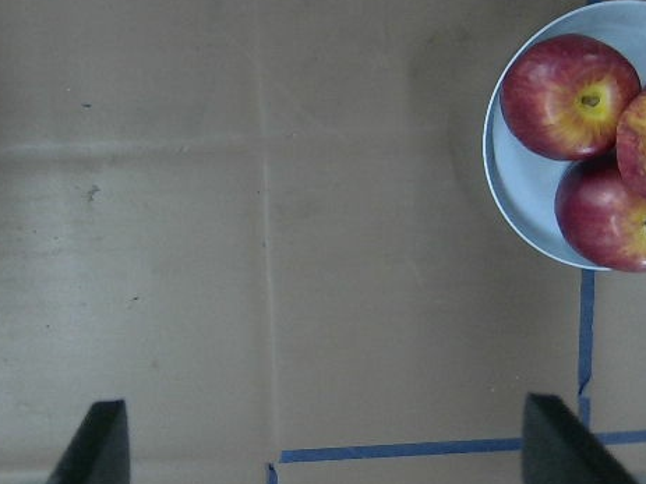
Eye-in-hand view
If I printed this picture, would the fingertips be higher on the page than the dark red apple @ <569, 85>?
no

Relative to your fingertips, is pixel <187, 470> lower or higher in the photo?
lower

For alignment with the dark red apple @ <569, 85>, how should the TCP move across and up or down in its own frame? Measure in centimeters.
16.0 to the right and 9.1 up

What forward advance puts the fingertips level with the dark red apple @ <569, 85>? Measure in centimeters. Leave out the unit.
23.1

